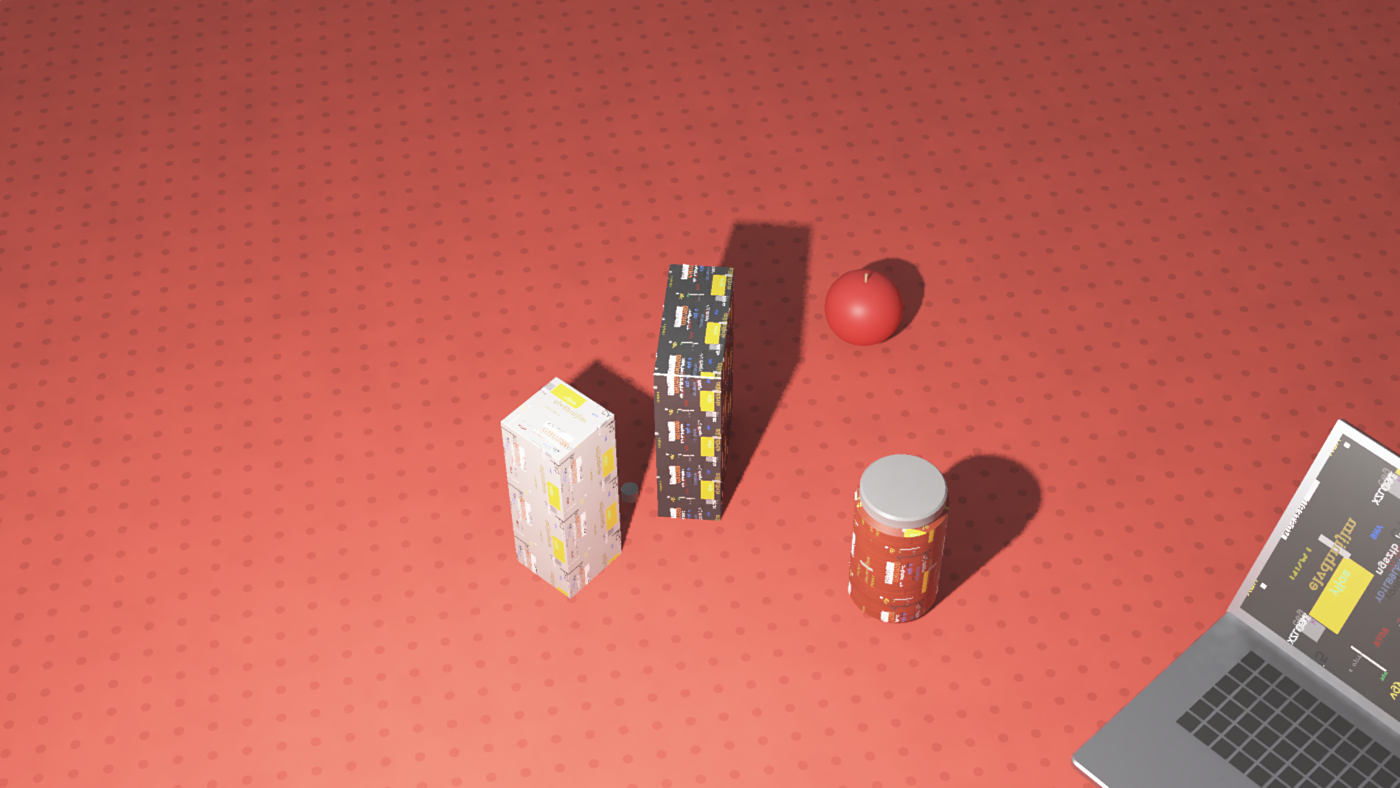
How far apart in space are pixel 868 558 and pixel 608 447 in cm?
25.5

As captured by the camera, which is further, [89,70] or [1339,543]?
[89,70]

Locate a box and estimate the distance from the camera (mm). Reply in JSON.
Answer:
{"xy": [563, 486], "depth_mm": 1733}

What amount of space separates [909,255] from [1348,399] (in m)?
0.487

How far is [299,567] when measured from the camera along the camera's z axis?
1879mm

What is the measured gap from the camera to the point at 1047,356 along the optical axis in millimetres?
2063

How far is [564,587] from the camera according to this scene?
184.6 centimetres

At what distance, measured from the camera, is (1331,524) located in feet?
5.746

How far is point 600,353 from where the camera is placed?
2069 millimetres

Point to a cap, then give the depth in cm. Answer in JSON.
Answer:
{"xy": [629, 492], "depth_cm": 192.4}

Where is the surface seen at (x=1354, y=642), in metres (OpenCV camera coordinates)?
(0.584, 0.222, 1.750)

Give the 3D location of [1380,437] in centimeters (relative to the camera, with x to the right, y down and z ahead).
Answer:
(68.8, 4.4, 198.5)

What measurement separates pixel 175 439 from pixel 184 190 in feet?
1.258

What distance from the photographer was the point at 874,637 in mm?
1821

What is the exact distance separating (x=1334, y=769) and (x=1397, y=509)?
9.18 inches

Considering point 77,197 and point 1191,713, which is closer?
point 1191,713

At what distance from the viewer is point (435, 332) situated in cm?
209.1

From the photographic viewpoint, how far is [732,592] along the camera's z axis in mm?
1857

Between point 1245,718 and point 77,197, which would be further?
point 77,197
